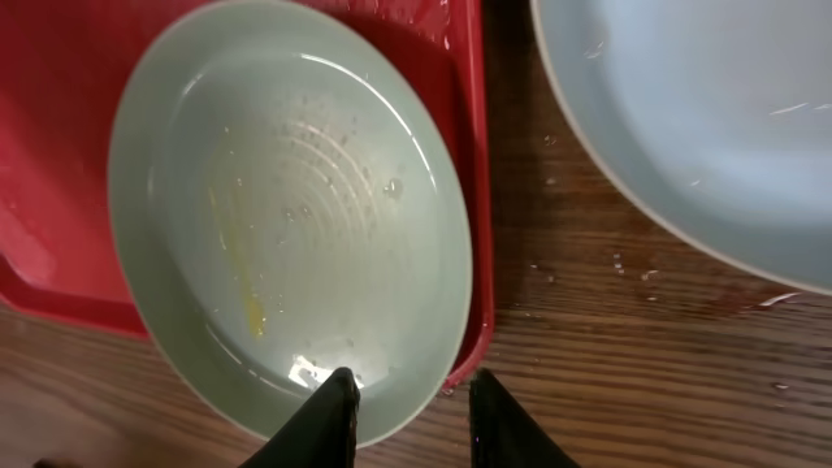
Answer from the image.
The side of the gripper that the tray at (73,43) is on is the left.
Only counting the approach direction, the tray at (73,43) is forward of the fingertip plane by 167mm.
